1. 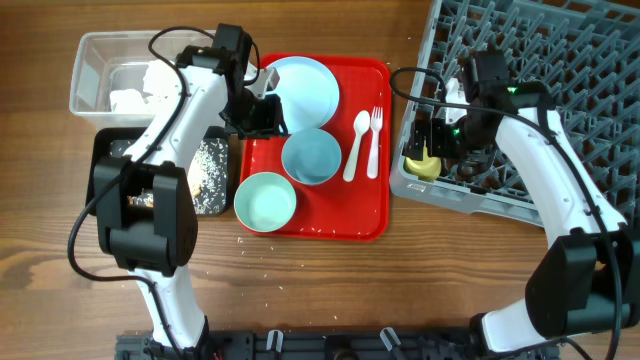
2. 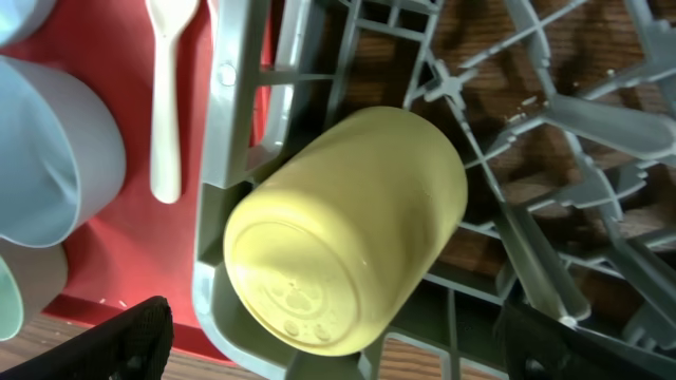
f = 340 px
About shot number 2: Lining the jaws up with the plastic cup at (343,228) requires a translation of 0.003 m to the right and 0.023 m up.
